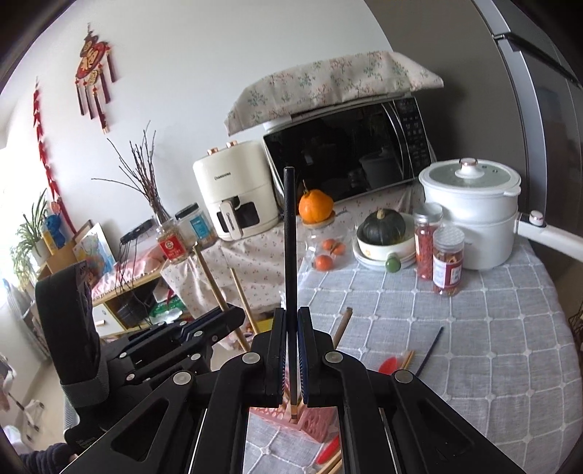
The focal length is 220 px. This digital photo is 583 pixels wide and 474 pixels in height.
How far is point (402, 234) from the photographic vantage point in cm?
43.6

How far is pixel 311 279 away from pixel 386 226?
0.218 metres

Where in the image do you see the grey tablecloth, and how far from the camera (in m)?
[474, 328], 0.261 m

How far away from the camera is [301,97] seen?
0.438 metres

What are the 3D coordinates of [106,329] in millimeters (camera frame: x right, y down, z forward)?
(-1102, 429, 930)

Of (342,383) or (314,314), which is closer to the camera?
(342,383)

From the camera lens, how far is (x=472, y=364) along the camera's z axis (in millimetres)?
217

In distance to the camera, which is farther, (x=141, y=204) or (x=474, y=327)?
(x=141, y=204)

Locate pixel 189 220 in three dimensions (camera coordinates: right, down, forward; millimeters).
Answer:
(-346, -124, 689)

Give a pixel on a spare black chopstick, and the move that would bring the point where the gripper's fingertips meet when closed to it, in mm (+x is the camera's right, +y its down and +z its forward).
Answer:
(430, 350), offset (209, 106, 146)

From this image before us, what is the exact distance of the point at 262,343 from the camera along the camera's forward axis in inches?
3.65

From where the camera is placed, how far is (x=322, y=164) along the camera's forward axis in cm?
54.3

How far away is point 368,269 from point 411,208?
30.4 centimetres

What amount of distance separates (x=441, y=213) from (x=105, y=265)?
1490 millimetres

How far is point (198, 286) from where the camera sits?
739mm

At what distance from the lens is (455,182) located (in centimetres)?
31.7

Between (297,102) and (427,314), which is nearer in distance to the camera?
(427,314)

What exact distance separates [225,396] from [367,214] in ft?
2.144

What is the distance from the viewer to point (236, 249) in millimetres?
701
